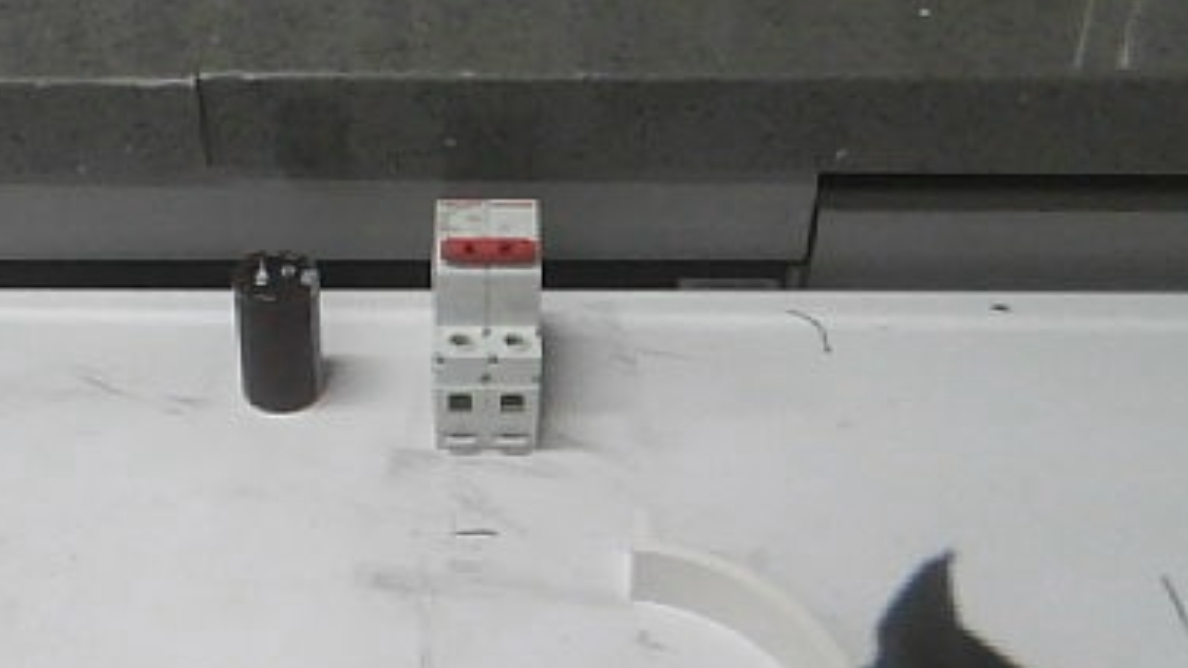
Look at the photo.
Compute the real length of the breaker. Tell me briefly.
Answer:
The estimate for the length of the breaker is 0.084 m.
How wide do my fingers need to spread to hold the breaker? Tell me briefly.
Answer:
Edge to edge, the breaker spans 0.035 m.
